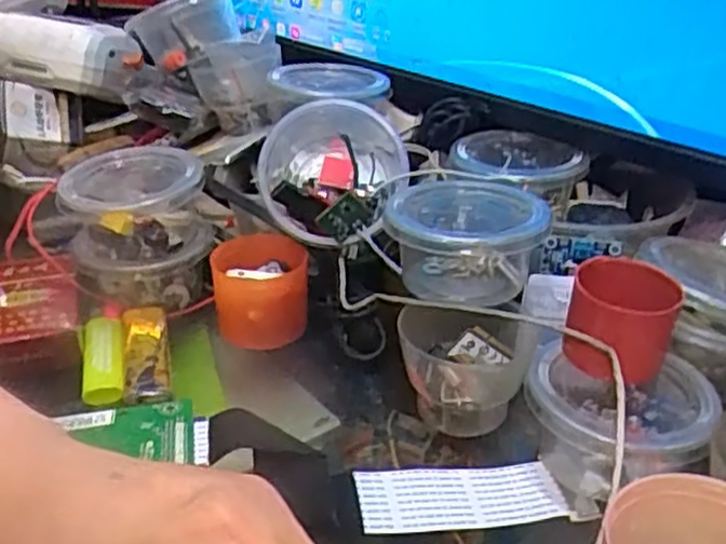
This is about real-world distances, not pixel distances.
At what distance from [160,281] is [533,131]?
241 millimetres

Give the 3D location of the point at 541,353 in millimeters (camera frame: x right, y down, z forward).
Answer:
(80, 36, 347)

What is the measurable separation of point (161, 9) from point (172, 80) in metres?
0.05

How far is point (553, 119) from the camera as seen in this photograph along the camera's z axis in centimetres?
45.2

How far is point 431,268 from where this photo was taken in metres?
0.40

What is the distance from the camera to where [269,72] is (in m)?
0.50

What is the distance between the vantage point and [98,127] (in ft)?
1.73

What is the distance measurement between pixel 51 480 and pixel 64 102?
0.37 meters

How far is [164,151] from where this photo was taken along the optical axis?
463mm

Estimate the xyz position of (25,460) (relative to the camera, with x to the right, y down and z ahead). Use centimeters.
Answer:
(-9.3, 5.2, 21.4)

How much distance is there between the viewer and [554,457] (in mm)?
344

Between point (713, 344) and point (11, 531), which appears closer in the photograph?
point (11, 531)

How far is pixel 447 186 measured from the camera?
1.361 feet

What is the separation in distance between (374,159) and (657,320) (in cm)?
19.9

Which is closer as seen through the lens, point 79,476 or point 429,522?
point 79,476

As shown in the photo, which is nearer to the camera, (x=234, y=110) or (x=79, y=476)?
(x=79, y=476)

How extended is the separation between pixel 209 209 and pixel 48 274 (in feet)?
0.40

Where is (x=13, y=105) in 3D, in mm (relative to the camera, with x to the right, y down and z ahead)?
(-227, -108, 505)

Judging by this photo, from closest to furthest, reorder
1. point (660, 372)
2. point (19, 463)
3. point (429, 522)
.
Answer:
point (19, 463) → point (429, 522) → point (660, 372)

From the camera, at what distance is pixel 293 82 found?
0.50 meters

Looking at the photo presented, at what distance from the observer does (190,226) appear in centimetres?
45.6

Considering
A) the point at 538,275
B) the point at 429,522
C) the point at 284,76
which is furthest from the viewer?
the point at 284,76

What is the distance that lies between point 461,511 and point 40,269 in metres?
0.28
